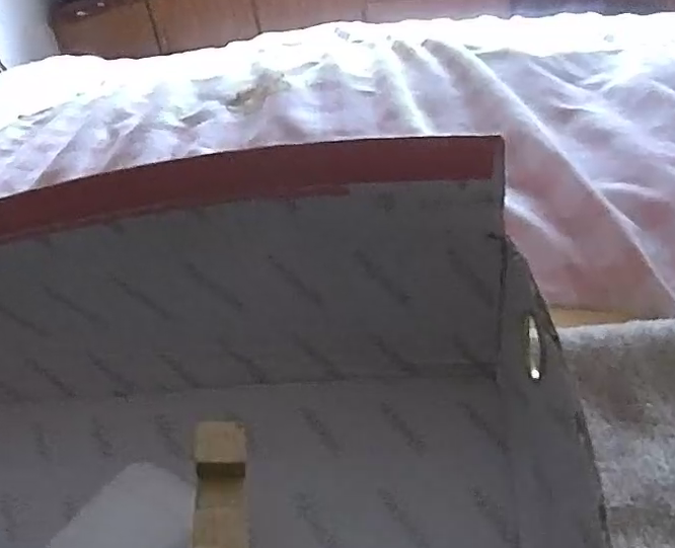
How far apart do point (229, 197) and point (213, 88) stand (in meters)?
0.35

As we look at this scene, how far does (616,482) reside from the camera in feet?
0.55

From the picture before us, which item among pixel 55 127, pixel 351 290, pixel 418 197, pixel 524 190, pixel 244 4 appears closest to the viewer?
pixel 418 197

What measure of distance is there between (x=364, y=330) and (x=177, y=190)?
7.2 cm

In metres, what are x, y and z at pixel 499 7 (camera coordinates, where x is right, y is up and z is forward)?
(0.615, 0.994, 2.080)

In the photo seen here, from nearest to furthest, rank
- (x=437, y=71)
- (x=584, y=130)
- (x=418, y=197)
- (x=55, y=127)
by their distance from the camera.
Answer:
1. (x=418, y=197)
2. (x=584, y=130)
3. (x=437, y=71)
4. (x=55, y=127)

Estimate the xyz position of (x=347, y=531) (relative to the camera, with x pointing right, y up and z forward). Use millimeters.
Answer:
(4, -71, 163)

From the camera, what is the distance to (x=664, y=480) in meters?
0.17

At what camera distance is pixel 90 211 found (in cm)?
17.5

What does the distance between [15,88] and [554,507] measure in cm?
110.5

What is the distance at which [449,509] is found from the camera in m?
0.17

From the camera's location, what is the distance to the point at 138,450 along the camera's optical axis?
0.20 meters

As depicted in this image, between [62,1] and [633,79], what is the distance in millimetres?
2328

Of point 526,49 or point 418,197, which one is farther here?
point 526,49

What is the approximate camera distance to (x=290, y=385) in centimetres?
21.4

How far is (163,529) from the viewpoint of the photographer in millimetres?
146

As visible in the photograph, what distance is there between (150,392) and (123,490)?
0.07m

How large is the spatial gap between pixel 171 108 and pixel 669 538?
42.5 cm

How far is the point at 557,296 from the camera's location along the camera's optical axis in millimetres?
252

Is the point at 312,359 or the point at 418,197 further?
the point at 312,359

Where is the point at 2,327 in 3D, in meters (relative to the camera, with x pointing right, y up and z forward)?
(-0.122, -0.015, 0.204)

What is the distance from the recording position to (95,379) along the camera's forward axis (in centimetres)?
21.8

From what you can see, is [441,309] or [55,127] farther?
[55,127]
